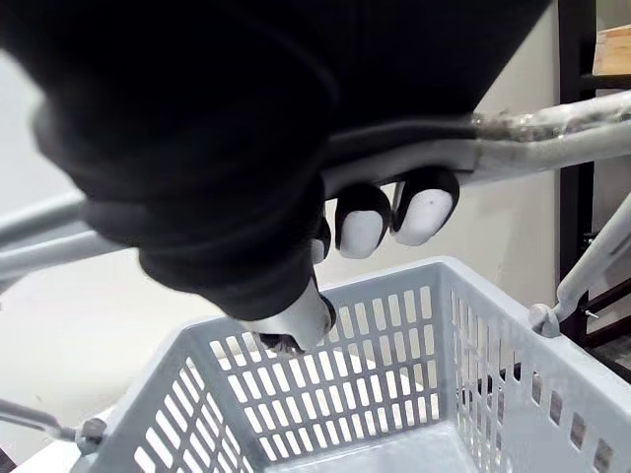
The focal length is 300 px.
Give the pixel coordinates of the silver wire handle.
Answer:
(557, 133)

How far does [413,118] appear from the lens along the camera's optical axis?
7.6 cm

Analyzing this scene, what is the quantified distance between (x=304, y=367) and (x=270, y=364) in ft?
0.118

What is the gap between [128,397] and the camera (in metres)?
0.190

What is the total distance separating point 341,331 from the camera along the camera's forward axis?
268 millimetres

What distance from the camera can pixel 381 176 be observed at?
8.9cm

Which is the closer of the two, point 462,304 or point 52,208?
point 52,208

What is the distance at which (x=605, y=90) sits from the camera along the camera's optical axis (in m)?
0.428

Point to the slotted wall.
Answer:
(325, 395)

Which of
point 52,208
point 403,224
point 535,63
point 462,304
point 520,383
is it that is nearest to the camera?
point 52,208

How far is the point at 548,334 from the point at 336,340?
17.9 cm

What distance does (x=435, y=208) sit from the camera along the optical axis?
93mm

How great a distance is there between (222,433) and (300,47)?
0.314m

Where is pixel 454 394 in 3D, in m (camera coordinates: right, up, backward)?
(0.136, -0.136, -0.275)

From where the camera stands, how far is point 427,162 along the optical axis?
0.085m

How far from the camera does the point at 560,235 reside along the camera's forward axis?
1.903 feet

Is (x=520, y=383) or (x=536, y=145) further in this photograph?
(x=520, y=383)

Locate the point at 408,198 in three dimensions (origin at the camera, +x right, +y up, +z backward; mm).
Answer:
(32, 16, -94)

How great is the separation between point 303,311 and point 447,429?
29.2 centimetres
